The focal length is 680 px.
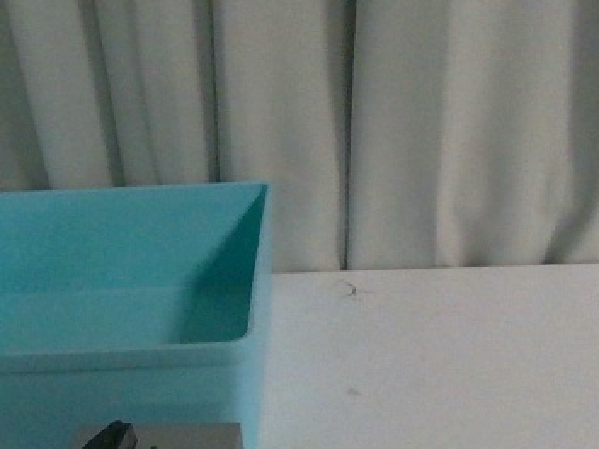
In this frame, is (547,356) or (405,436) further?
(547,356)

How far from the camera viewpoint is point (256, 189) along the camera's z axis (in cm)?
58.6

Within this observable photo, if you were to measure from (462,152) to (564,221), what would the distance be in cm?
13.3

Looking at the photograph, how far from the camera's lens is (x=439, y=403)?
479 millimetres

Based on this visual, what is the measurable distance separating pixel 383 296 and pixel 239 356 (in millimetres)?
246

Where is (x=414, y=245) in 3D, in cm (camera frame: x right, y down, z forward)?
(10.8, 2.0, 63.3)

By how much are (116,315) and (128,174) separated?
0.409ft

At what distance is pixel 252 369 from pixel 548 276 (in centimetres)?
34.7

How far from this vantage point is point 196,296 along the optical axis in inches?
24.34

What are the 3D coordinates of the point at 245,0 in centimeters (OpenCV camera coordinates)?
(-4.0, -16.7, 52.1)

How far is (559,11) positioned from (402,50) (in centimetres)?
12.6

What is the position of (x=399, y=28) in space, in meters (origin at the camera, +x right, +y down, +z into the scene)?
(0.076, -0.148, 0.521)

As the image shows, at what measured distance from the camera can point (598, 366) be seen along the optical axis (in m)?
0.506

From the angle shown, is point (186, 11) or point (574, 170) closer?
point (186, 11)

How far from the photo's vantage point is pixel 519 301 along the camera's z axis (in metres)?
0.589

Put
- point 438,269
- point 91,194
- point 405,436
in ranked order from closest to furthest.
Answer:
point 405,436 < point 91,194 < point 438,269

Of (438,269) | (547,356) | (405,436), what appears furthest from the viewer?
(438,269)

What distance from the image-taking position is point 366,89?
551mm

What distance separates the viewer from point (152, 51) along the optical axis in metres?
0.540

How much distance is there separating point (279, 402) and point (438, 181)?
0.237m

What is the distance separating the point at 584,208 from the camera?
617 mm

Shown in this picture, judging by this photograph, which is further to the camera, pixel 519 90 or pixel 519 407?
pixel 519 90

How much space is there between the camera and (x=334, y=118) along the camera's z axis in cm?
58.0
